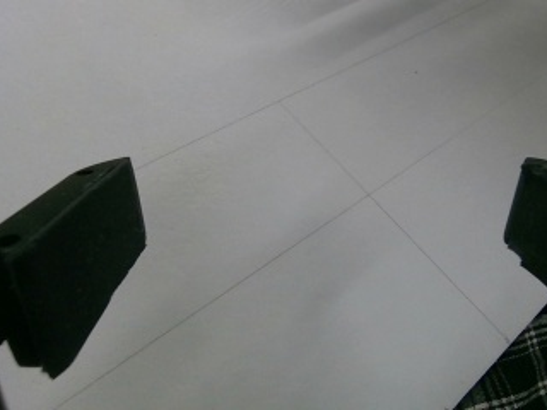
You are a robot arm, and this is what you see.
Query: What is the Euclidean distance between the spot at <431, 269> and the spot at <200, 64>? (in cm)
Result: 21.1 centimetres.
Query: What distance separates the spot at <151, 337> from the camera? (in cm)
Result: 17.9 centimetres.
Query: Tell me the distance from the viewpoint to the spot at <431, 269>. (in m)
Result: 0.200 metres.
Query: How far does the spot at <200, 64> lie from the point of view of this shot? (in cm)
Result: 27.5 centimetres.
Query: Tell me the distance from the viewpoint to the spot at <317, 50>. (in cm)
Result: 28.8 centimetres.
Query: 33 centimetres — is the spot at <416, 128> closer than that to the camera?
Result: Yes.
